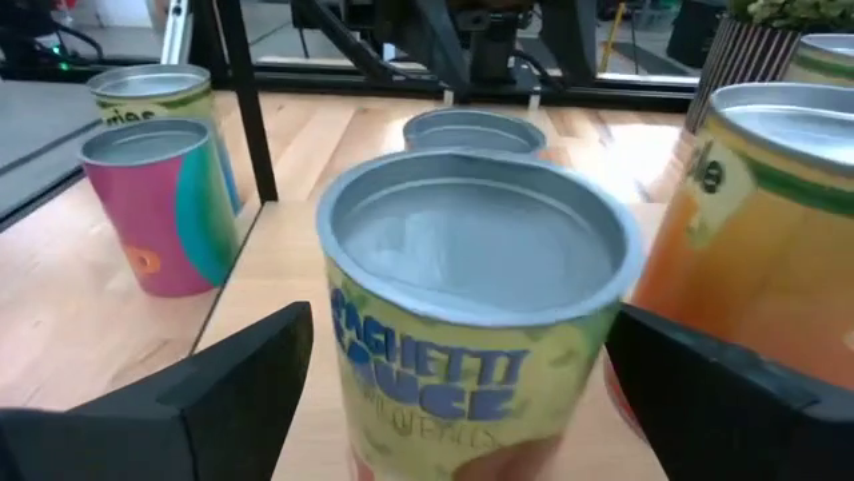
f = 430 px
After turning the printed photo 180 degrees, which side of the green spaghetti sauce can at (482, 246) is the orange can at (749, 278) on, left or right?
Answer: left
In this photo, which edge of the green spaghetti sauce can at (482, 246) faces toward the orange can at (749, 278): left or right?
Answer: right
